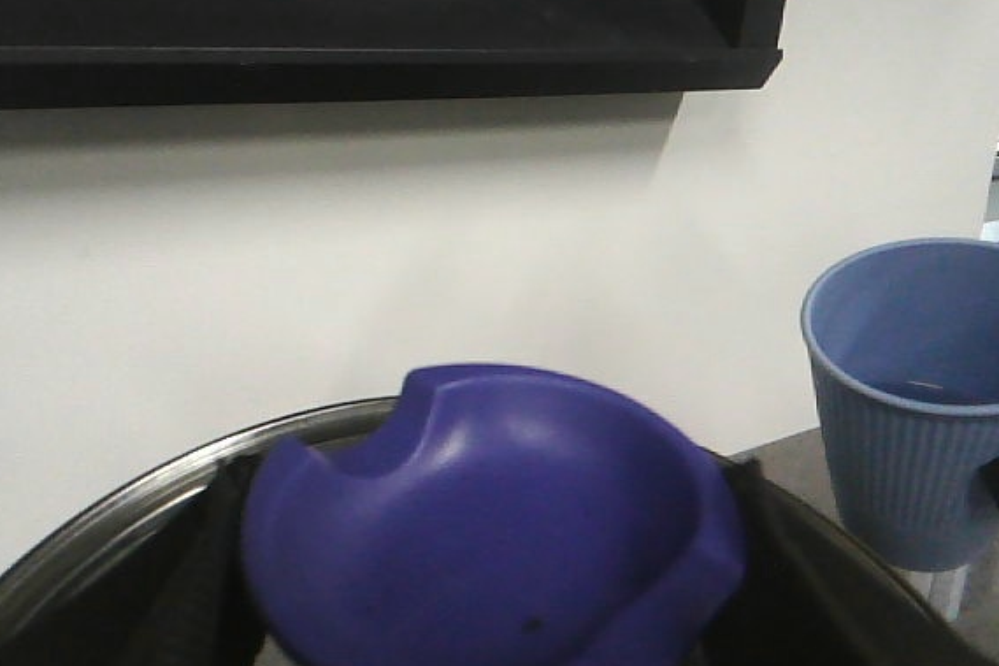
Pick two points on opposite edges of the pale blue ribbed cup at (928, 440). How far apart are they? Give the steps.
Physical size ≈ 12.0 cm
Edges: (928, 239), (928, 570)
Size in the image = 570 − 239 = 331 px
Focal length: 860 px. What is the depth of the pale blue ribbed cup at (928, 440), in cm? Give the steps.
Distance from the camera = focal length × physical size / size in the image = 860 × 12.0 / 331 = 31.2 cm
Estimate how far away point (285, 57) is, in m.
0.351
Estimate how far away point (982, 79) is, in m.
0.723
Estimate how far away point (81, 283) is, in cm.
40.0
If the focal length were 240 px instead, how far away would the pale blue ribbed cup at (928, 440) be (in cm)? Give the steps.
Distance from the camera = focal length × physical size / size in the image = 240 × 12.0 / 331 = 8.7 cm
